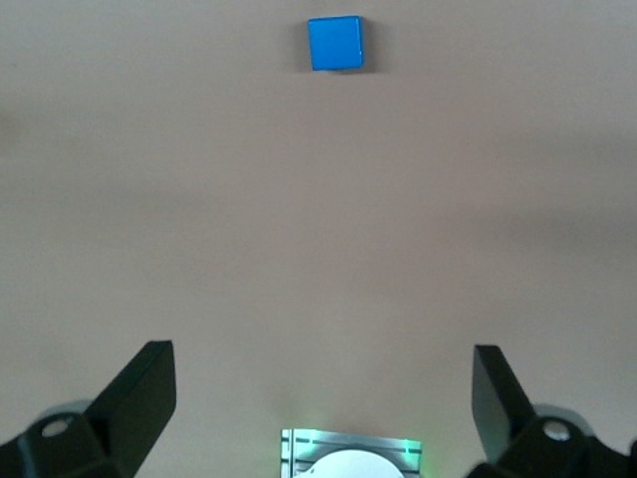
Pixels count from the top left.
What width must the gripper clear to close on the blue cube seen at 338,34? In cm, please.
5.1 cm.
